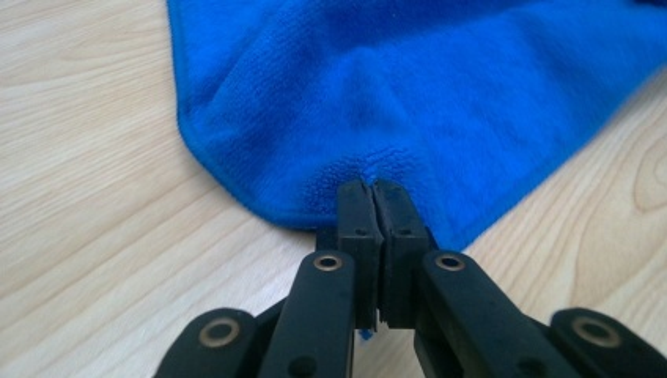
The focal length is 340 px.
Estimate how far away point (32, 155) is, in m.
0.141
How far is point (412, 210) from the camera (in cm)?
8.7
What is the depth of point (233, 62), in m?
0.157
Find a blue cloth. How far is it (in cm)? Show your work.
Pixel: (442, 96)
Edges: (180, 124), (603, 124)
Apparent size = 603 - 180 = 423 px
Real size ≈ 18.9 cm
Distance = focal length · real size / apparent size = 340 · 18.9 / 423 = 15.2 cm
